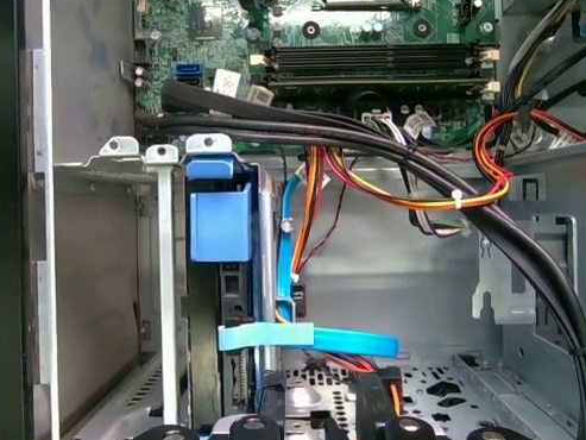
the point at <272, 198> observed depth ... 21 centimeters
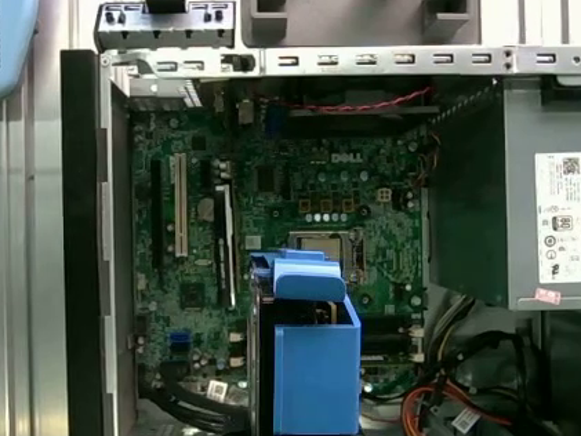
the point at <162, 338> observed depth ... 45 centimeters
